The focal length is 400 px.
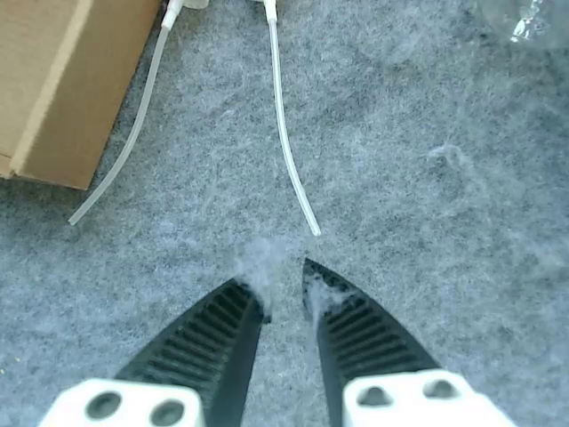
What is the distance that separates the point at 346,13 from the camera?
0.563 feet

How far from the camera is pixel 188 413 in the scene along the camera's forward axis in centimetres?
7.1

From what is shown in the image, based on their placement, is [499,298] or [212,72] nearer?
[499,298]

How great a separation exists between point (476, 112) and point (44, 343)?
0.20 metres

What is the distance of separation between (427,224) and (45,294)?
0.538 feet

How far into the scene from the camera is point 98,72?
6.09 inches

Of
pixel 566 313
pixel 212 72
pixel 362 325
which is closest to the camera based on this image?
pixel 362 325

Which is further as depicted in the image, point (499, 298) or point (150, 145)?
point (150, 145)

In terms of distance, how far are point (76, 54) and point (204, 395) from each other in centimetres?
12.4

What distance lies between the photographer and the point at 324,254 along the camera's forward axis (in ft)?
0.53

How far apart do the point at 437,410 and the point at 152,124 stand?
0.15 m

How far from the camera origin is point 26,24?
0.19 m

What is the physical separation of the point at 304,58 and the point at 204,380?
136 millimetres

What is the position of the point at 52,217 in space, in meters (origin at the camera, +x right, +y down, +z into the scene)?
(-0.103, 0.002, 0.179)

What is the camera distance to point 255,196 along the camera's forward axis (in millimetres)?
169

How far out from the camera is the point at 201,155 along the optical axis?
0.17 m

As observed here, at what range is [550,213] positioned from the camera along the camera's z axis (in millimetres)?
154

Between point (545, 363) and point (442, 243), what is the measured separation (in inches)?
2.24

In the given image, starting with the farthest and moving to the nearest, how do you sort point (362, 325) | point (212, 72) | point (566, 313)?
point (212, 72)
point (566, 313)
point (362, 325)

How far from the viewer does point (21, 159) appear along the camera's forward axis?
0.14m

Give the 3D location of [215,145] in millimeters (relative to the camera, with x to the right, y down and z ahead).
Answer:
(-29, -29, 173)

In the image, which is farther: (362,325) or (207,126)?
(207,126)

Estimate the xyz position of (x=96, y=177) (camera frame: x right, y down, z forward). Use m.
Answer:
(-0.083, -0.016, 0.178)
